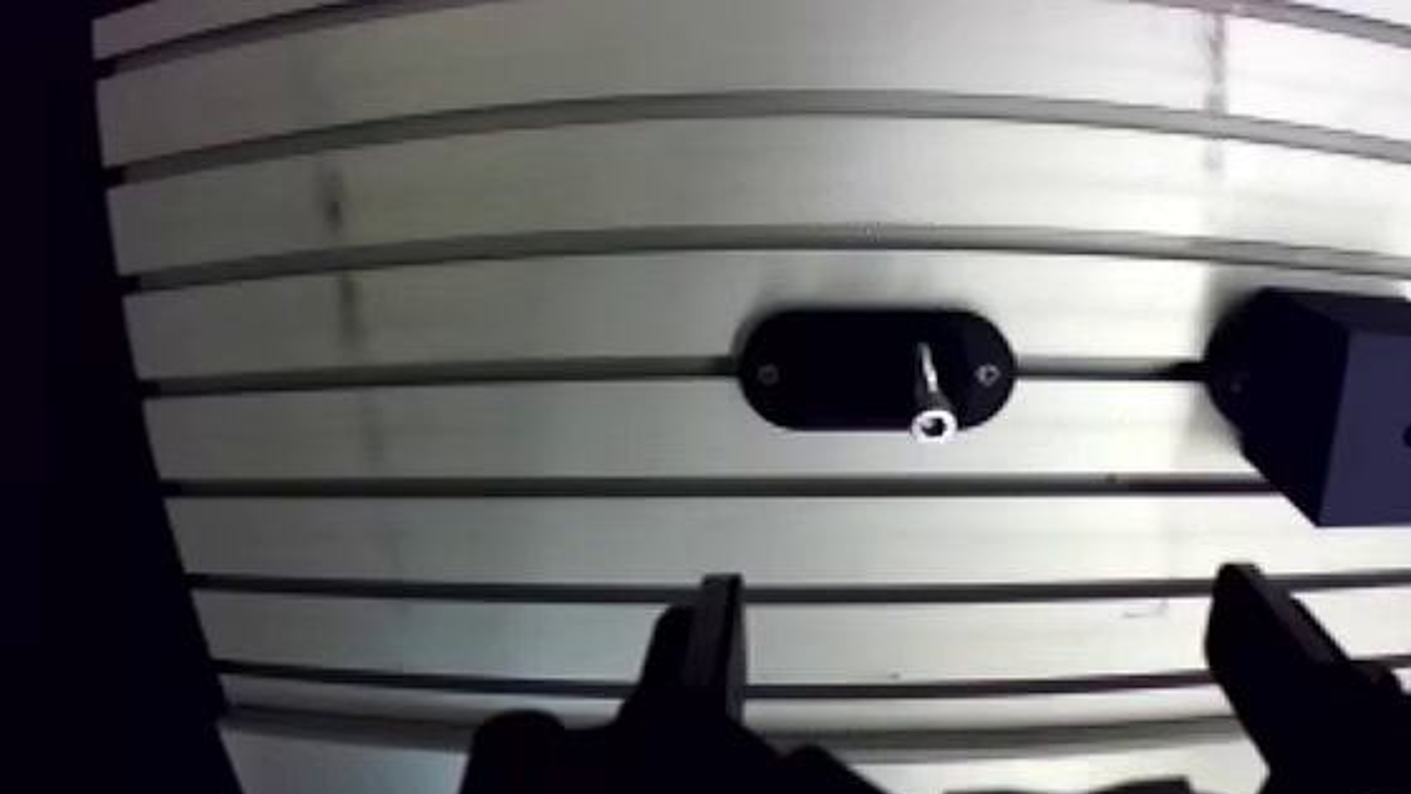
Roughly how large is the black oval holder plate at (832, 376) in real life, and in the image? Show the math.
Actual size ≈ 10.3 cm
Edge pixels: (739, 369), (1014, 369)
Apparent size = 1014 - 739 = 275 px
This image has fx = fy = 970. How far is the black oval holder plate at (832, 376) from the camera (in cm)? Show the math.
Distance from the camera = focal length · actual size / apparent size = 970 · 10.3 / 275 = 36.3 cm
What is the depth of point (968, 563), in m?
0.402
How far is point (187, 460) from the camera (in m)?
0.382
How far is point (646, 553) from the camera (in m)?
0.399
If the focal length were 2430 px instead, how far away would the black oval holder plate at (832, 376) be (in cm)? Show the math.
Distance from the camera = focal length · actual size / apparent size = 2430 · 10.3 / 275 = 91.0 cm
